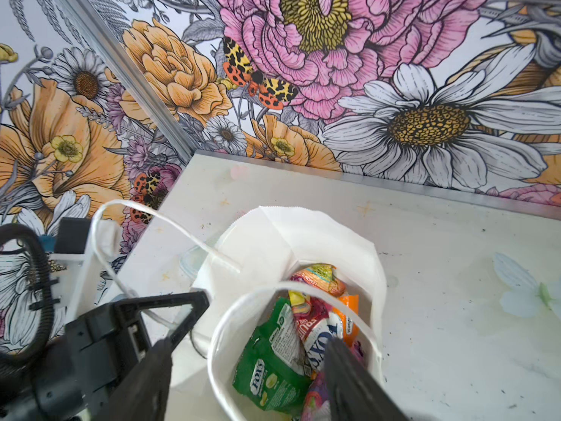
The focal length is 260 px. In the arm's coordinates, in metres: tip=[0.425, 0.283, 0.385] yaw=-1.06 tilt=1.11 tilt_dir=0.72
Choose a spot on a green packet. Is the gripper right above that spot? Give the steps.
Green packet: pixel (273, 369)
Spot straight below the gripper: (345, 382)
Offset right in the picture ~ -0.075 m
Offset up in the picture ~ 0.011 m
Picture right, in the arm's axes = (cos(yaw), sin(yaw)) = (cos(-1.06), sin(-1.06)) = (0.489, -0.872)
Picture up, in the arm's axes = (-sin(yaw), cos(yaw)) = (0.872, 0.489)
Move = offset right * picture right + offset up * picture up = -0.075 * (0.489, -0.872) + 0.011 * (0.872, 0.489) = (-0.027, 0.071) m
New position = tip + move = (0.425, 0.283) + (-0.027, 0.071) = (0.398, 0.354) m
Distance to move = sqrt((-0.027)**2 + 0.071**2) = 0.076 m
Lined up (within 0.02 m)? 0.076 >= 0.02, so no
